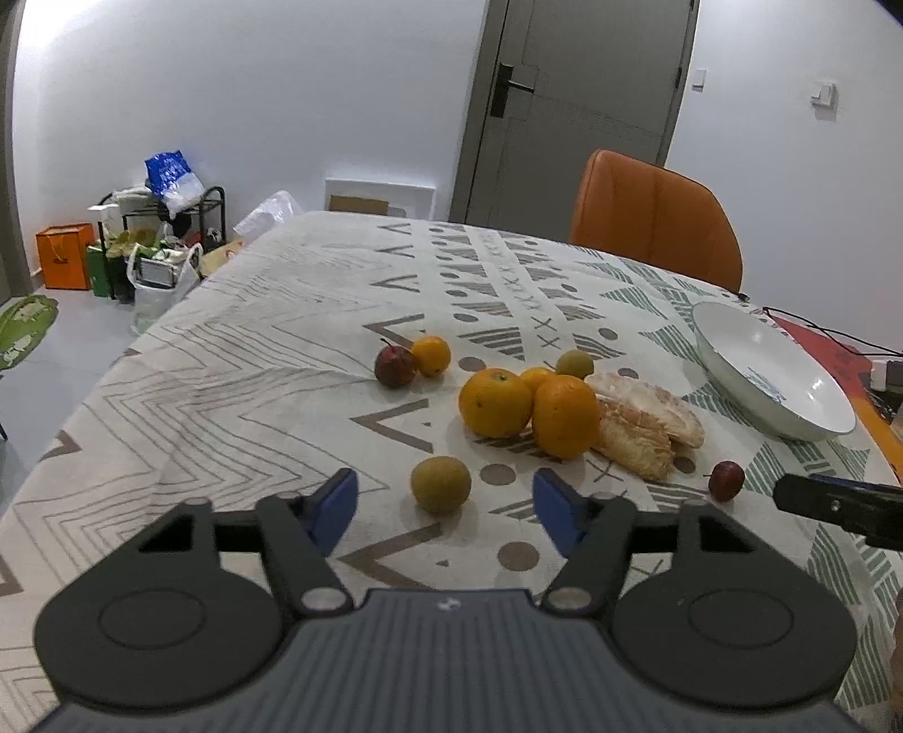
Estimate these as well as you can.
Query: Is the white bowl farther from the camera than the small red fruit at (726, 482), or is it the other way around?
Result: The white bowl
Query: For a two-finger grasp, how wide is the small orange at (494, 400), in centimeters? Round it.
Result: ~4 cm
Query: How far does the camera sit from the rack, in centimeters? Round it.
Result: ~145 cm
Query: How about the brown-green round fruit at (440, 479), does it exceed 4 cm across? Yes or no?
Result: No
